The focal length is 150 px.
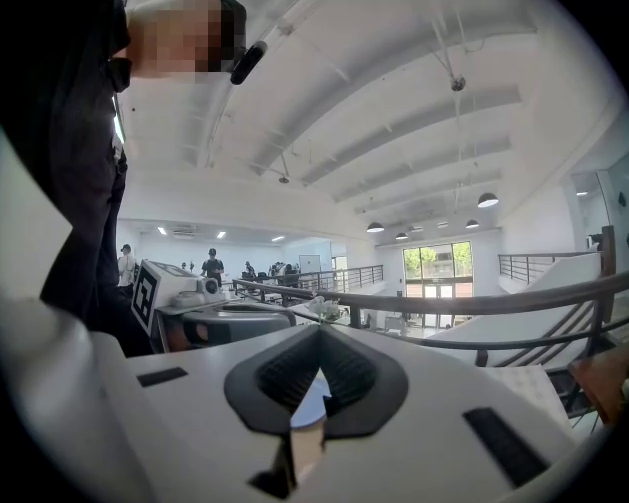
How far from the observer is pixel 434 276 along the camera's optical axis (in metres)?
6.044

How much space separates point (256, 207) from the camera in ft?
11.253

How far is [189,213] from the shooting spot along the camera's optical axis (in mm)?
2453

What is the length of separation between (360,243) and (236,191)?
516.3 cm

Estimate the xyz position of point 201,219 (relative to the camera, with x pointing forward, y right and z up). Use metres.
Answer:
(2.612, -2.275, 0.640)

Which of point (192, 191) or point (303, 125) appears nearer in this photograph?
point (303, 125)

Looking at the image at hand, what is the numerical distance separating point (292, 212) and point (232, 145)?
2225 millimetres

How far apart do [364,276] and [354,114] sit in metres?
5.832

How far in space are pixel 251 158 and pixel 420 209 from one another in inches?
254.77

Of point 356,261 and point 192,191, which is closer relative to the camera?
point 192,191

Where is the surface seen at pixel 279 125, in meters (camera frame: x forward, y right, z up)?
(2.196, -0.638, 2.242)

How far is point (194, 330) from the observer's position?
0.116 m

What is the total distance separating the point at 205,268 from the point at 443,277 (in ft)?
29.949

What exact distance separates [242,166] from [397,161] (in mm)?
3844

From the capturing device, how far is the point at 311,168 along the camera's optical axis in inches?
144.21

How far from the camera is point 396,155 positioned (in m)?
3.045

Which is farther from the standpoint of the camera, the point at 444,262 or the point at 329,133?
the point at 444,262

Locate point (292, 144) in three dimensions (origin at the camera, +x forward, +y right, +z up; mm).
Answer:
(2520, -432, 2046)

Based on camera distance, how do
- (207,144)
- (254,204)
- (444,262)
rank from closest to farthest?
(207,144)
(254,204)
(444,262)

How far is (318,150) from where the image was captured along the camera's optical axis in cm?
304.1

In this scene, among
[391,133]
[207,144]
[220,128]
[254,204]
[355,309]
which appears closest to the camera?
[355,309]

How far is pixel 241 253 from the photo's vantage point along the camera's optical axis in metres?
5.994

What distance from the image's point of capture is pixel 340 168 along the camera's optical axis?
3.453m
